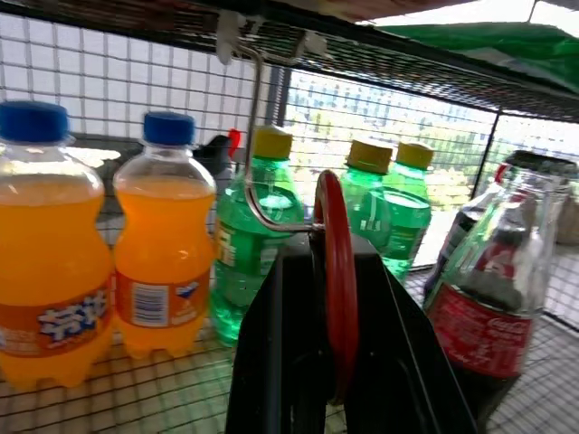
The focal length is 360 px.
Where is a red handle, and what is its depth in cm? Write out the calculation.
Location: (335, 230)
Opposite edges: (326, 170), (349, 383)
Apparent size = sqrt((349 - 326)^2 + (383 - 170)^2) = 214 px
Physical size ≈ 4.1 cm
Distance from the camera = focal length * physical size / apparent size = 360 * 4.1 / 214 = 6.9 cm
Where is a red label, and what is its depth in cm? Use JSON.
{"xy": [483, 339], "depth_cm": 17.4}
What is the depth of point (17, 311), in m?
0.175
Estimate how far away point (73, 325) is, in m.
0.189
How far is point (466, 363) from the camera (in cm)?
17.8
